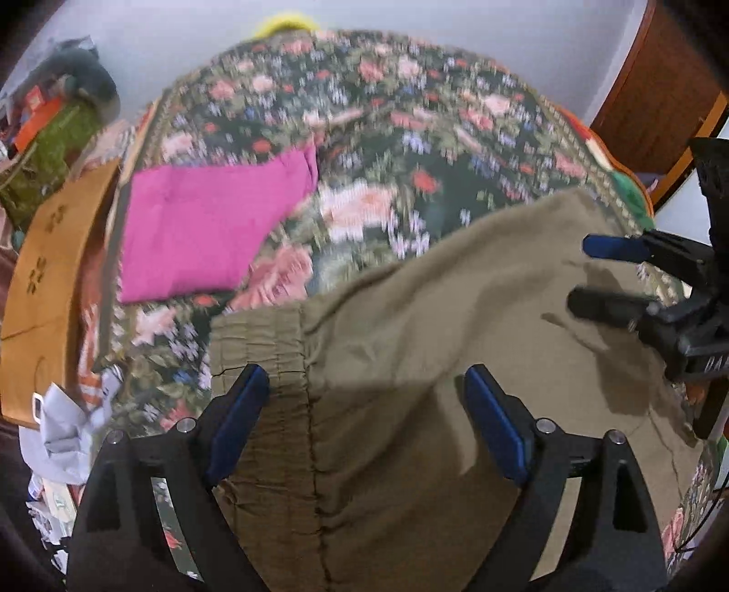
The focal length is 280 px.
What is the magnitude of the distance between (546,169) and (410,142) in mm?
230

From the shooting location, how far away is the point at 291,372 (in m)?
0.12

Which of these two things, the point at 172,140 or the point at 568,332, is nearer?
the point at 568,332

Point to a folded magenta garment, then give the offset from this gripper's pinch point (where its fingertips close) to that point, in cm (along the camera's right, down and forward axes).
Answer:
(205, 228), offset (-16.6, -10.3, 12.1)

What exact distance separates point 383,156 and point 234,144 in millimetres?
246

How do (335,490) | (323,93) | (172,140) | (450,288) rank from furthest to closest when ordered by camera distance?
1. (323,93)
2. (172,140)
3. (450,288)
4. (335,490)

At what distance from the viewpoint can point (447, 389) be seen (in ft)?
0.38

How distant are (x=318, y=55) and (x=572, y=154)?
46.4 cm

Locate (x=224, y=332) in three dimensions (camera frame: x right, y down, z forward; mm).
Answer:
(-71, 19, 128)

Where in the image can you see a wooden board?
[46, 273]

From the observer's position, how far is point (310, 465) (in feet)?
0.33

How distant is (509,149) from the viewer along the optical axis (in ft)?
1.01

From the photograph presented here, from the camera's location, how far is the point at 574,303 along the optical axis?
0.12 m

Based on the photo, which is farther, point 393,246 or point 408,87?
point 408,87

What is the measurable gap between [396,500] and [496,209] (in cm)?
20.9

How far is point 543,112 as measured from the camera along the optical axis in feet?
1.10

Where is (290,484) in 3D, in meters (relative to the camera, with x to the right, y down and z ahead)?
(-0.032, 0.080, 0.095)

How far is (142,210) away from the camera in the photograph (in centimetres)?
23.4

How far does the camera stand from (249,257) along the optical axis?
10.18 inches

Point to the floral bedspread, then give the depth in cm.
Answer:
[410,137], 21.4 cm
